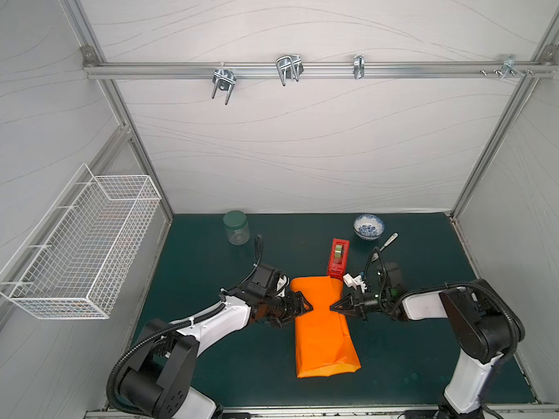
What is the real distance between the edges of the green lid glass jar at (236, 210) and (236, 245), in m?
0.137
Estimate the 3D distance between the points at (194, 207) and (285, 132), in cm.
51.2
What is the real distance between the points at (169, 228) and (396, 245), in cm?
90.4
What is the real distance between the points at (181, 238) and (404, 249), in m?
0.861
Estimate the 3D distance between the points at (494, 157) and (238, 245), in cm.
97.2
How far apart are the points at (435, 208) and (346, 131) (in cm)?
54.9
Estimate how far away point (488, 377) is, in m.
0.578
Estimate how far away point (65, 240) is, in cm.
67.9
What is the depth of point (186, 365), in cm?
44.4
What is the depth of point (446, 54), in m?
0.823
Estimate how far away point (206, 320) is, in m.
0.534
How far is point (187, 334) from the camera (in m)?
0.477
